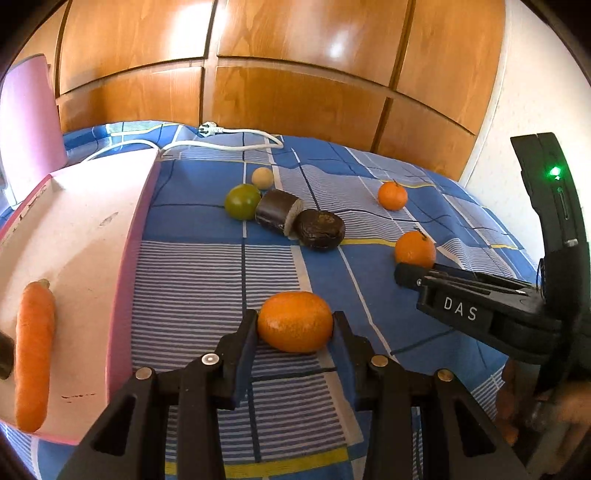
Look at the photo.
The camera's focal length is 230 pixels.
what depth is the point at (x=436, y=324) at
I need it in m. Roughly 0.137 meters.
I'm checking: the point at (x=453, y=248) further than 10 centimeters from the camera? yes
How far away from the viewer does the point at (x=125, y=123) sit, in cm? It's 29.9 centimeters away.
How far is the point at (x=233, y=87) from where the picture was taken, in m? 0.332 meters, roughly.
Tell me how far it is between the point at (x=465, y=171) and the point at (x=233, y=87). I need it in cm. They're about 73.0 centimeters apart.
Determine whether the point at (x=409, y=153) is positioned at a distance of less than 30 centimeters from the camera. no
